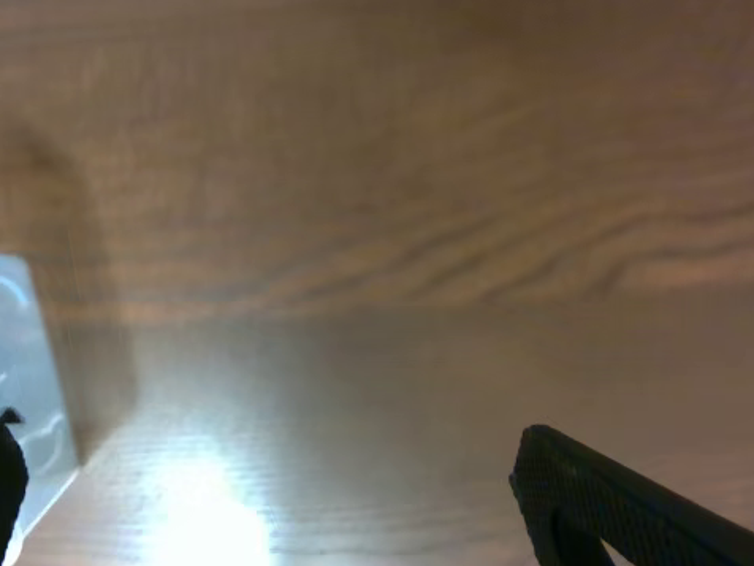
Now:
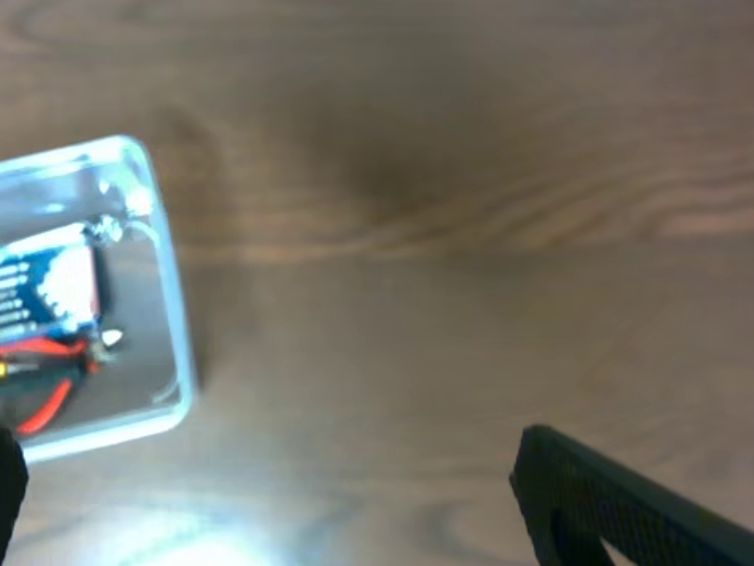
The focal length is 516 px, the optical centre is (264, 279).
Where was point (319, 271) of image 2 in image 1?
[203, 334]
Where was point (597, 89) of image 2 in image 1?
[568, 83]
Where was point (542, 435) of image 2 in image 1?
on the gripper
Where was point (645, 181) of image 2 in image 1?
[611, 216]
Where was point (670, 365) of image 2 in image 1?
[601, 444]
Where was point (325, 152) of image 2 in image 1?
[209, 183]
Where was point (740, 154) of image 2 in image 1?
[744, 176]
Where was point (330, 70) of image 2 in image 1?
[215, 65]
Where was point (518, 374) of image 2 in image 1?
[424, 452]
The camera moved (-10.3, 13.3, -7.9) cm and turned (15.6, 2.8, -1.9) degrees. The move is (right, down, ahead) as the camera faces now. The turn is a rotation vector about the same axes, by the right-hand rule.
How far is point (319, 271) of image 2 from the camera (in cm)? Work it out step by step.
Same point in image 1: (203, 334)
Lens distortion: small
With the camera's turn undone = (203, 334) rotated by (-15.6, -2.8, 1.9) degrees = (168, 482)
Parallax in y = 482 - 271 = 211 px
Pixels from centre = 482 - 279 = 203 px
Depth = (focal length * move down - pixels from centre * move ahead) / parallax = (516 * 13.3 - 203 * (-7.9)) / 211 = (6862.8 - (-1603.7)) / 211 = 8466.5 / 211 = 40.1 cm
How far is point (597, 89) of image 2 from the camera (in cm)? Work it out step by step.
Same point in image 1: (568, 83)
Lens distortion: small
With the camera's turn undone = (568, 83) rotated by (-15.6, -2.8, 1.9) degrees = (522, 244)
Parallax in y = 244 - 89 = 155 px
Pixels from centre = 244 - 279 = -35 px
Depth = (focal length * move down - pixels from centre * move ahead) / parallax = (516 * 13.3 - (-35) * (-7.9)) / 155 = (6862.8 - 276.5) / 155 = 6586.3 / 155 = 42.5 cm
